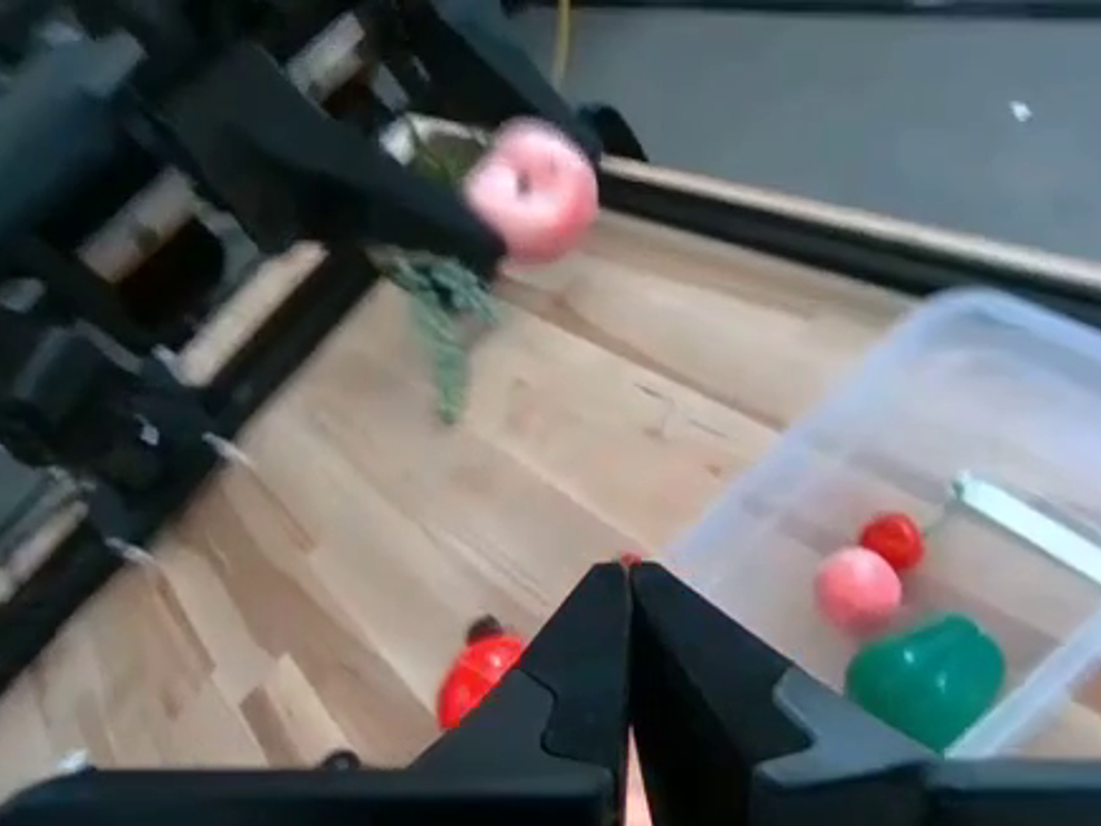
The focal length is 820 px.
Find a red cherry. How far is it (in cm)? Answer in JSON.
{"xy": [465, 678], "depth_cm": 36.3}
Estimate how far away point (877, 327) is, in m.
0.418
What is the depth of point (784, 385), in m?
0.427
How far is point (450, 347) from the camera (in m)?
0.571
